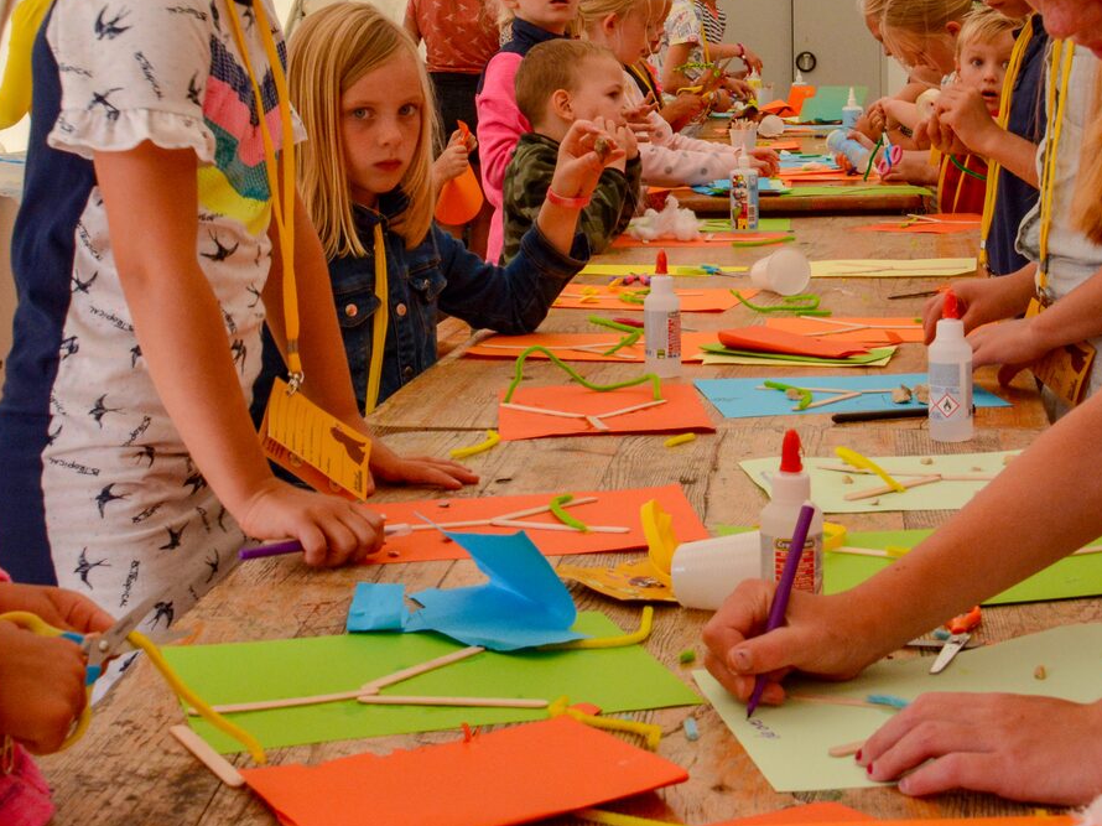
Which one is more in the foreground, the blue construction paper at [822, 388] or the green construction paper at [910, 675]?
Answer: the green construction paper
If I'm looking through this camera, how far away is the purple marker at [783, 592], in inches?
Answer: 49.4 in
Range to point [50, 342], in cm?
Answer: 162.9 cm
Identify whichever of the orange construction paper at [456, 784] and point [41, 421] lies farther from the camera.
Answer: point [41, 421]
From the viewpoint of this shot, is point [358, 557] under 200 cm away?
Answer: yes
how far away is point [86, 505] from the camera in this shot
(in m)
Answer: 1.633 m
